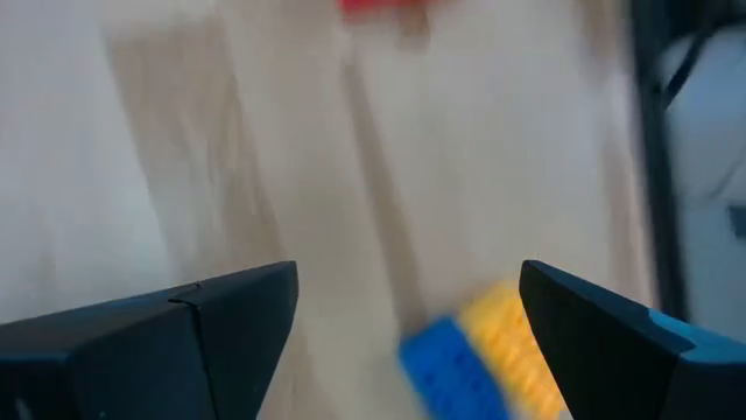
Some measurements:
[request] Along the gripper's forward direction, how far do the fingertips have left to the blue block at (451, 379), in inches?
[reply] roughly 1.4 inches
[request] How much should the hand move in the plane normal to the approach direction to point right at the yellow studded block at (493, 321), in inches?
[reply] 1.7 inches right; 1.9 inches down
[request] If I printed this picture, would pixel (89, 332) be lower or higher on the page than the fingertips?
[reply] lower
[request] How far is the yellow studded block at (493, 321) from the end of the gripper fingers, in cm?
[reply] roughly 7.9 centimeters
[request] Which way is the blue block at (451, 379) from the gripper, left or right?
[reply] right
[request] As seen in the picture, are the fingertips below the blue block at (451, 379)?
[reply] no
